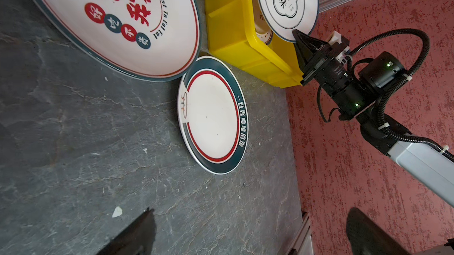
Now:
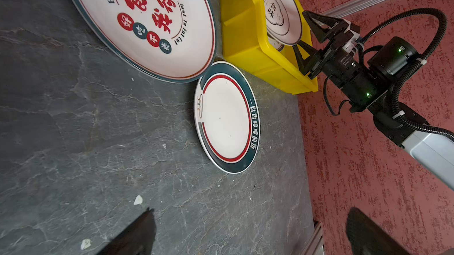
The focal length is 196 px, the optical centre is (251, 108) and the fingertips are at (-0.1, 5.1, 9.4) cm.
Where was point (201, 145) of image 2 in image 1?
[186, 147]
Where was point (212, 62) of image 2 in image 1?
[197, 58]
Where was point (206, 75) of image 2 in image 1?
[191, 72]
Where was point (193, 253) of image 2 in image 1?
out of view
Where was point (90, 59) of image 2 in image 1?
[52, 58]
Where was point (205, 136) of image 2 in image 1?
[191, 137]
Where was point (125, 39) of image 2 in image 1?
[95, 33]
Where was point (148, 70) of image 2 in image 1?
[123, 69]
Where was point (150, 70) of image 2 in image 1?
[126, 68]
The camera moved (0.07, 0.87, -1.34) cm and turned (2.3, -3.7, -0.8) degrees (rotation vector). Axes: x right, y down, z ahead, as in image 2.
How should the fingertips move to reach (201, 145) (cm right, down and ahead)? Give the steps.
Same point in image 1: (186, 147)
Lens distortion: small
With the camera's turn undone = (186, 147) rotated by (-2.3, 3.7, 0.8) degrees = (199, 154)
Disparity in y = 154 − 145 = 9 px, too small to triangulate
Depth by eye ≈ 26.6 cm
Right of the camera ≈ -6.8 cm
Down from the camera ≈ 4.6 cm
From the fingertips = (right, down, depth) − fingertips = (-6.8, 4.6, 26.6) − (-0.1, 5.1, 9.4) = (-6.7, -0.5, 17.2) cm
Would closing now pinch that exact spot? no
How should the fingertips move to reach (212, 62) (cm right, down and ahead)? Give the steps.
Same point in image 1: (197, 58)
Lens distortion: small
With the camera's turn undone = (197, 58) rotated by (-2.3, 3.7, 0.8) degrees = (211, 66)
Disparity in y = 66 − 62 = 4 px, too small to triangulate
Depth by eye ≈ 32.0 cm
Right of the camera ≈ -6.3 cm
Down from the camera ≈ -7.1 cm
From the fingertips = (right, down, depth) − fingertips = (-6.3, -7.1, 32.0) − (-0.1, 5.1, 9.4) = (-6.2, -12.2, 22.6) cm
Would closing now pinch that exact spot? no
